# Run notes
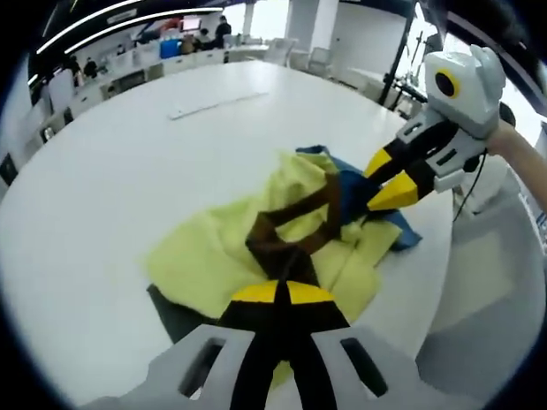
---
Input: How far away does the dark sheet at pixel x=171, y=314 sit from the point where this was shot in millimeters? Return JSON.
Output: {"answer_mm": 125}
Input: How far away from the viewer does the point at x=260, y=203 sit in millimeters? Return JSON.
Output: {"answer_mm": 206}
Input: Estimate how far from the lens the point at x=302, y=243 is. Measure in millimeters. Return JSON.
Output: {"answer_mm": 177}
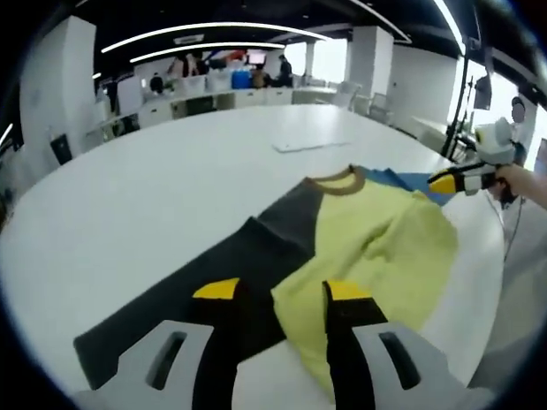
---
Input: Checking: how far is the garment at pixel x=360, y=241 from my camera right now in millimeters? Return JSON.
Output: {"answer_mm": 202}
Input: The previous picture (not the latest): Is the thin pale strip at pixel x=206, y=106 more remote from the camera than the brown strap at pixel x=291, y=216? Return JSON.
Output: {"answer": true}
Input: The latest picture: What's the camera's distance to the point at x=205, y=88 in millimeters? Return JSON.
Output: {"answer_mm": 1840}
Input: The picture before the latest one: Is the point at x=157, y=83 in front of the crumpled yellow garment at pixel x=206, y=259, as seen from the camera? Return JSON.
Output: {"answer": false}
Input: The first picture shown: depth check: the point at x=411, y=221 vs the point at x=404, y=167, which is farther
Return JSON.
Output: {"answer": "point at x=411, y=221"}
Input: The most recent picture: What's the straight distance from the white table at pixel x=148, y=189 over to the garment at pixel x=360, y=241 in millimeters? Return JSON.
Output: {"answer_mm": 374}
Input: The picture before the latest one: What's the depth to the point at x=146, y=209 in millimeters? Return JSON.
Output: {"answer_mm": 196}
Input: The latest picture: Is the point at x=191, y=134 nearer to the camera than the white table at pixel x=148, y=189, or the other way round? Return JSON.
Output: {"answer": "white table at pixel x=148, y=189"}
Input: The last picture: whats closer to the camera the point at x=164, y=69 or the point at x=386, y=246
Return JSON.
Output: {"answer": "point at x=386, y=246"}
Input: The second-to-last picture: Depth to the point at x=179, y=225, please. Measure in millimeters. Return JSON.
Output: {"answer_mm": 175}
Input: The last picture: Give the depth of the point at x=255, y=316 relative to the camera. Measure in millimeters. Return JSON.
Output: {"answer_mm": 153}
